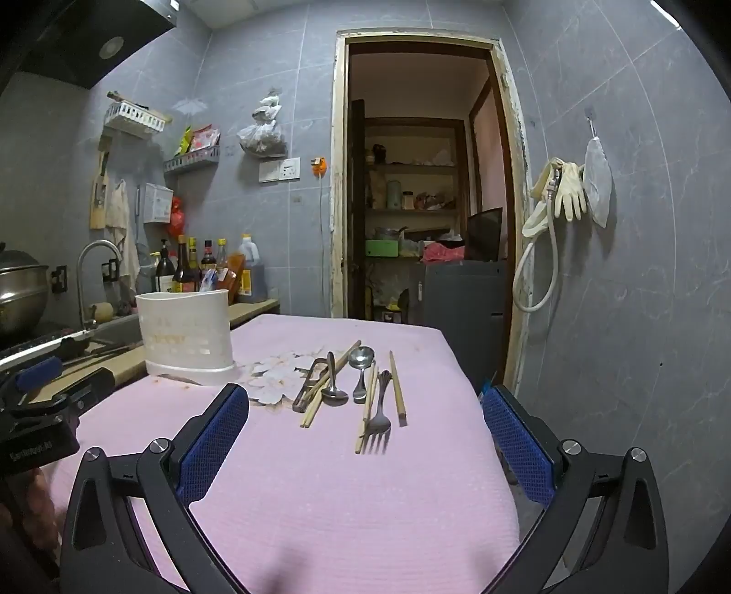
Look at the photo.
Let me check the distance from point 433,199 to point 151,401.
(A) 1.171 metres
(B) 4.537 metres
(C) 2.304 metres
(C)
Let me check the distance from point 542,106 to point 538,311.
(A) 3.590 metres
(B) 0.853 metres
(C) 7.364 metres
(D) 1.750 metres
(B)
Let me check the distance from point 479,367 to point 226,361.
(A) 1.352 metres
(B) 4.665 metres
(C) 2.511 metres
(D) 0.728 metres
(A)
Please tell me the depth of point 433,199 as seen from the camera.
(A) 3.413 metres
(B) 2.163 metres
(B)
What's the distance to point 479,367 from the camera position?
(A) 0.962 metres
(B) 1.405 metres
(B)
